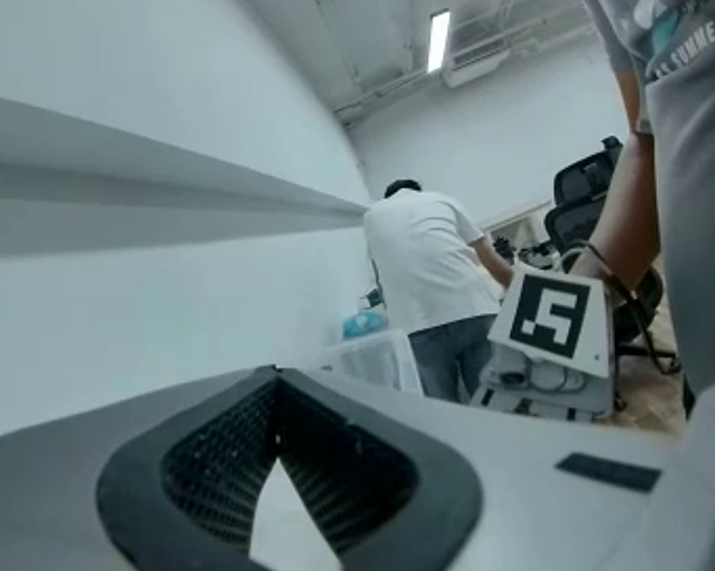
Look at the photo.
Estimate the extra distance from the camera to the spot at (527,32) compared with the spot at (565,285). Answer in centimeters. Tell me briefly.
The gap is 280 centimetres.

closer to camera: the spot at (523,151) or the spot at (191,212)? Tell me briefly.
The spot at (191,212) is nearer the lens.

dist the spot at (527,32) to the spot at (362,126), in centimeters? Tell me briefly.
250 centimetres or so.

Need the farther of the spot at (118,306) and the spot at (362,126) from the camera. Tell me briefly.
I think the spot at (362,126).

